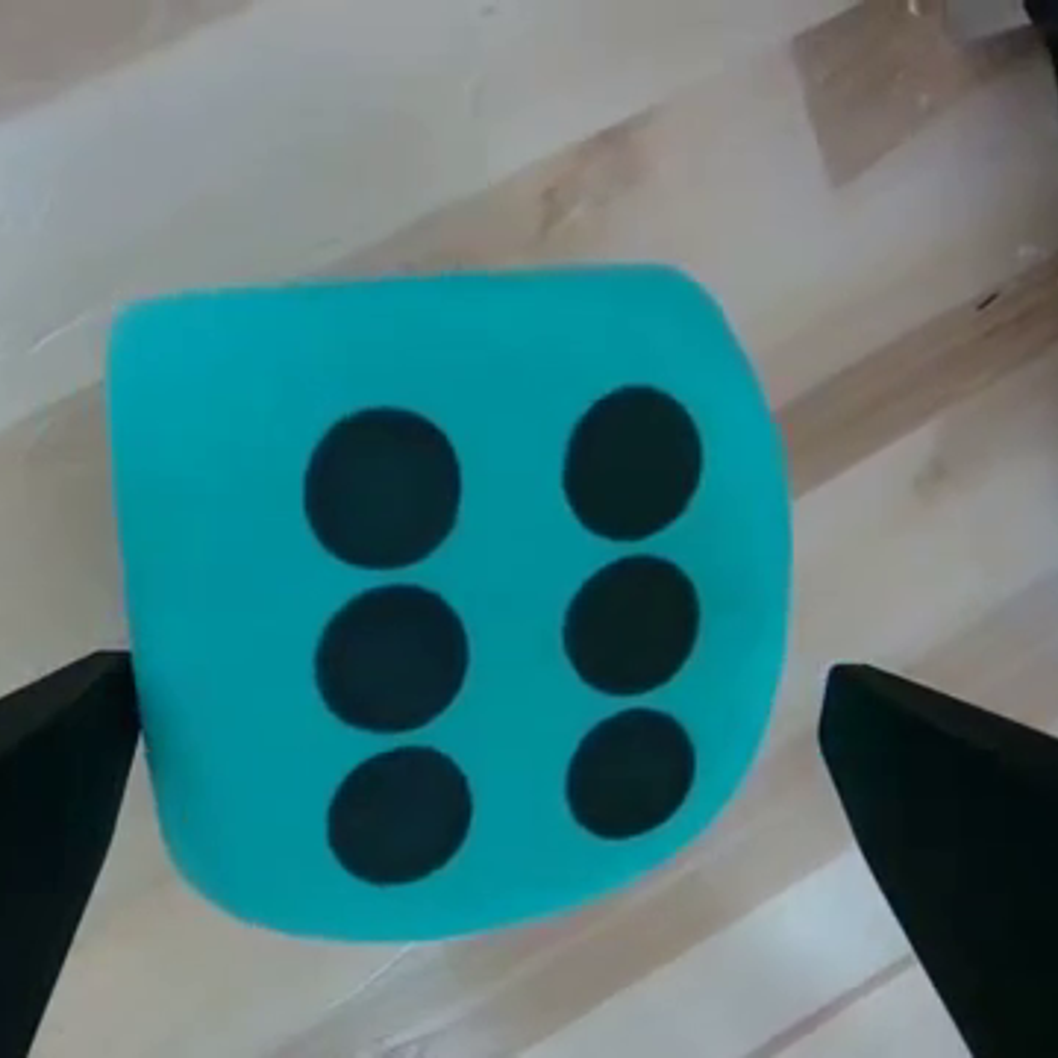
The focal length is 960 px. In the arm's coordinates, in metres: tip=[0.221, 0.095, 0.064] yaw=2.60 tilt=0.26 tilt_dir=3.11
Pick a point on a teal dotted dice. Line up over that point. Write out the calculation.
Teal dotted dice: pixel (454, 601)
Spot straight below the gripper: (475, 680)
Gap right in the picture ≈ -0.003 m
Gap up in the picture ≈ 0.010 m
Picture right, in the arm's axes = (cos(yaw), sin(yaw)) = (cos(2.60), sin(2.60)) = (-0.857, 0.516)
Picture up, in the arm's axes = (-sin(yaw), cos(yaw)) = (-0.516, -0.857)
Move = gap right · picture right + gap up · picture up = -0.003 · (-0.857, 0.516) + 0.010 · (-0.516, -0.857) = (-0.003, -0.010) m
Goal = tip + move = (0.221, 0.095) + (-0.003, -0.010) = (0.218, 0.085) m
Length of the move = √((-0.003)² + (-0.010)²) = 0.010 m
Already lined up (within 0.02 m)? 0.010 < 0.02, so yes
